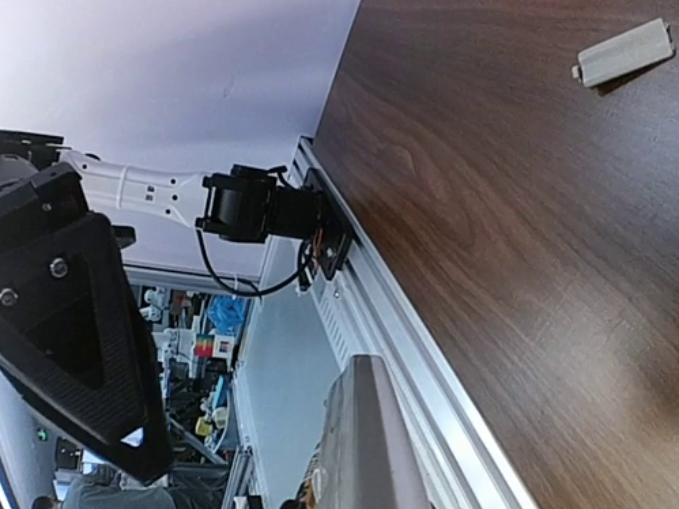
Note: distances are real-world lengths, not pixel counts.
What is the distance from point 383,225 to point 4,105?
2.049 ft

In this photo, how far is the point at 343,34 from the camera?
2.133ft

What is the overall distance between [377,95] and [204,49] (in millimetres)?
303

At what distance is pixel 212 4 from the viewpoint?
0.587 meters

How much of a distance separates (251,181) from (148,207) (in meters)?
0.119

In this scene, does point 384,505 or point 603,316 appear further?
point 603,316

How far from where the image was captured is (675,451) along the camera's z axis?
0.148m

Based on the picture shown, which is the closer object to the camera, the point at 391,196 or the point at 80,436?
the point at 80,436

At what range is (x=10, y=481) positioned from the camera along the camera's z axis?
3520mm

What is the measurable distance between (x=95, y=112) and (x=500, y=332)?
65.2cm

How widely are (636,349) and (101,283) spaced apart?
8.71 inches

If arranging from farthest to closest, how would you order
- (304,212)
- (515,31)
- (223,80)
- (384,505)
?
(223,80)
(304,212)
(515,31)
(384,505)

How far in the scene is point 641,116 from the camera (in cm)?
19.0

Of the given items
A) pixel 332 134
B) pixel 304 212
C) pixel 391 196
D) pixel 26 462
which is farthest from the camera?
pixel 26 462

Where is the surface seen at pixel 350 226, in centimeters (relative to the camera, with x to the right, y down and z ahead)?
(1.2, -3.0, 50.3)

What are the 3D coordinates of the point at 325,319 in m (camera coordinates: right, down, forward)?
(-0.016, 0.074, 0.526)

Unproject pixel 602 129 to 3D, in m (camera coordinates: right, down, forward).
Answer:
(0.140, -0.068, 0.214)

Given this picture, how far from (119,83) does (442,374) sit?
2.001 feet

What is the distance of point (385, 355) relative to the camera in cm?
39.4

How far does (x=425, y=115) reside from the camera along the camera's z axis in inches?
15.35

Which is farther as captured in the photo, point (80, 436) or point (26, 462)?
point (26, 462)

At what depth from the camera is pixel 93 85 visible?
0.602m

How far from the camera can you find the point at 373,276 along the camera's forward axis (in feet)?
1.432
